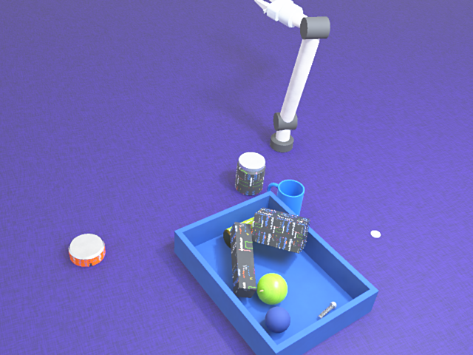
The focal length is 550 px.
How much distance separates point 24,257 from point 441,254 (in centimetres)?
106.8

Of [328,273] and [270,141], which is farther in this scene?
[270,141]

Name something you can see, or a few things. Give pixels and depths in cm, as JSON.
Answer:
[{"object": "can", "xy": [86, 250], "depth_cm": 131.4}]

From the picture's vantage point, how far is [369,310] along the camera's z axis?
50.29 inches

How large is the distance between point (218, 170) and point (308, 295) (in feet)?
1.679

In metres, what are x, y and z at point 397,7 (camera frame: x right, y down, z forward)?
(0.823, -0.868, 2.793)

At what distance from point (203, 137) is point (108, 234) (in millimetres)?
507

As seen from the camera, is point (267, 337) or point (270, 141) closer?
point (267, 337)

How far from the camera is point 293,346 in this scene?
112.6 cm

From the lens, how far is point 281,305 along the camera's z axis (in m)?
1.275

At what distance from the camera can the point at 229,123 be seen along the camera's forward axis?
72.87 inches

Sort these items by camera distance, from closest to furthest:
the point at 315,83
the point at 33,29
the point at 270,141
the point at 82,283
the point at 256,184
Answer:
the point at 82,283 < the point at 256,184 < the point at 270,141 < the point at 315,83 < the point at 33,29

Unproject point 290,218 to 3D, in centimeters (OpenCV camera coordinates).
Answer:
(13.2, 10.0, 132.8)

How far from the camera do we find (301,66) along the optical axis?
58.85 inches

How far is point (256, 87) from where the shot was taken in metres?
2.051

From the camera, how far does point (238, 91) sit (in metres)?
2.019

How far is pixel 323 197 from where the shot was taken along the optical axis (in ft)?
5.215

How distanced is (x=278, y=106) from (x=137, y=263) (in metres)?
0.873
